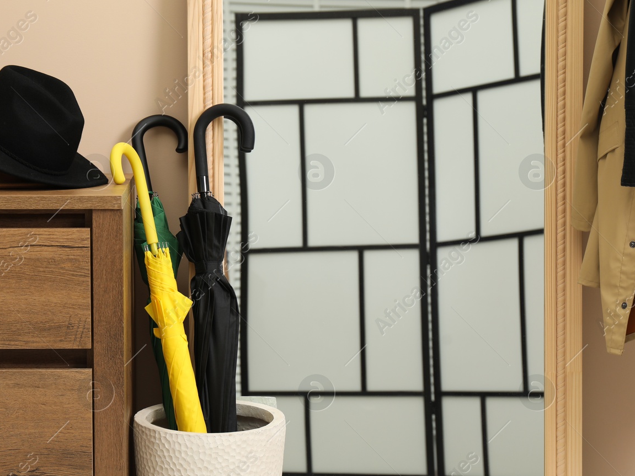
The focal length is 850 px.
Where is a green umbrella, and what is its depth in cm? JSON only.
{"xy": [160, 235], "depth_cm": 158.6}
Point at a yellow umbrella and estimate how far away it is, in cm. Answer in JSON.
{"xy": [164, 301], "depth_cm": 146.3}
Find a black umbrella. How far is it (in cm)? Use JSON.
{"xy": [213, 283], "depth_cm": 153.8}
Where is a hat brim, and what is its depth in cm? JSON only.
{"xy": [0, 159], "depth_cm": 141.1}
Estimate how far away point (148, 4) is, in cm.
172.6
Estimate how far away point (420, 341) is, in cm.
170.4
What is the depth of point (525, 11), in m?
1.67
